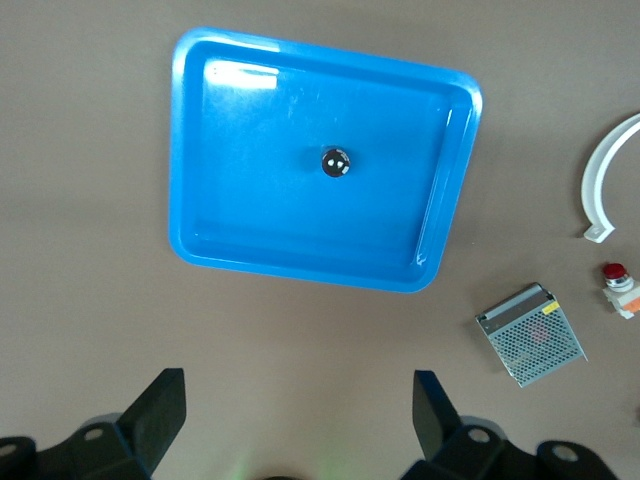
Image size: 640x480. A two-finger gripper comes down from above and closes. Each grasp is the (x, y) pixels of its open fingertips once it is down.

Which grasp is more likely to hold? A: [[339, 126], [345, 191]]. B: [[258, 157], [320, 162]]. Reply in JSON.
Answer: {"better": "A", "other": "finger_hits_object"}

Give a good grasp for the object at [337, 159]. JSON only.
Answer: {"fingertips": [[313, 168], [354, 151]]}

